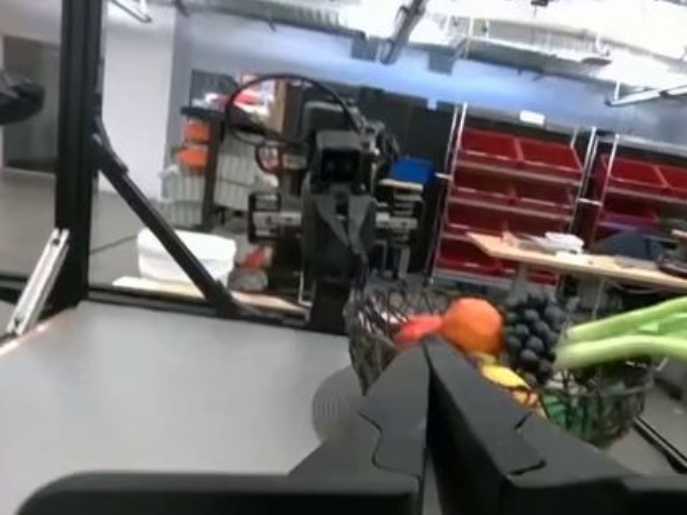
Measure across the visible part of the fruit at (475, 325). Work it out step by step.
Actual size ≈ 6.2 cm
Edge pixels: (442, 323), (501, 327)
Size in pixels = sqrt((501 - 442)^2 + (327 - 323)^2) = 59 px
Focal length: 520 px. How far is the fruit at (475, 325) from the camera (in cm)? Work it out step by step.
Distance = focal length * actual size / size in pixels = 520 * 6.2 / 59 = 54.6 cm
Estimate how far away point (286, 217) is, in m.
0.54
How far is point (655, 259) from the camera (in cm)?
314.7
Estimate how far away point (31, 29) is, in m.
4.50
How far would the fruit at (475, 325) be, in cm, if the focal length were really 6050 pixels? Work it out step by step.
Distance = focal length * actual size / size in pixels = 6050 * 6.2 / 59 = 635.8 cm
